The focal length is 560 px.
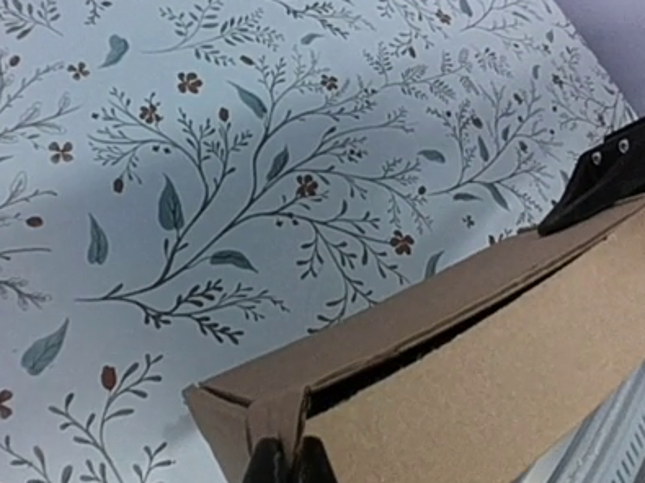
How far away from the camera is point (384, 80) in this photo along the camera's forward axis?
41.0 centimetres

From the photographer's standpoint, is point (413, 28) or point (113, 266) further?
point (413, 28)

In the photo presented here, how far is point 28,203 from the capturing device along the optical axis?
0.825ft

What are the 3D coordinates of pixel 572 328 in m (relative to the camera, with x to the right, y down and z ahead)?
(0.077, 0.028, 0.159)

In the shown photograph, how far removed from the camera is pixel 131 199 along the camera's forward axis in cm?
28.1

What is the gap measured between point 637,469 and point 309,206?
1.200 ft

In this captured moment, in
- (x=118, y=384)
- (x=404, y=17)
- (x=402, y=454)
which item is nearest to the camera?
(x=402, y=454)

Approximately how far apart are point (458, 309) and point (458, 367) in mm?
30

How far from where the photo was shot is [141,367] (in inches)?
10.04

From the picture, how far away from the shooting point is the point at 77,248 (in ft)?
0.846

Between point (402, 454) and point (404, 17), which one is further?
point (404, 17)

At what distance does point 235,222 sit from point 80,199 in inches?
3.40

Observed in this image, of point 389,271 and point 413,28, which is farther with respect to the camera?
point 413,28

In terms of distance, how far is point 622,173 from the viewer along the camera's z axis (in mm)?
225

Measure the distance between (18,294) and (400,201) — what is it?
24.5 centimetres

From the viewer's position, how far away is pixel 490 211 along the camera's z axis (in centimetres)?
41.7

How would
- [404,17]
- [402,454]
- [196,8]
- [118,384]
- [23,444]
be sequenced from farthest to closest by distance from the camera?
[404,17]
[196,8]
[118,384]
[23,444]
[402,454]

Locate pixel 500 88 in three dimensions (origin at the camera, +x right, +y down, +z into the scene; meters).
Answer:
(0.167, -0.138, 0.486)

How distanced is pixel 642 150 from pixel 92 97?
0.939ft

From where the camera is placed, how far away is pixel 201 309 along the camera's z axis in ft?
0.920

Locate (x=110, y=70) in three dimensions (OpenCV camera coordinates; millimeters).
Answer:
(-124, -98, 298)

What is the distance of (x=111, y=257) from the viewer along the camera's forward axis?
0.265 metres

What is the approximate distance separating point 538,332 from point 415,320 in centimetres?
3.8
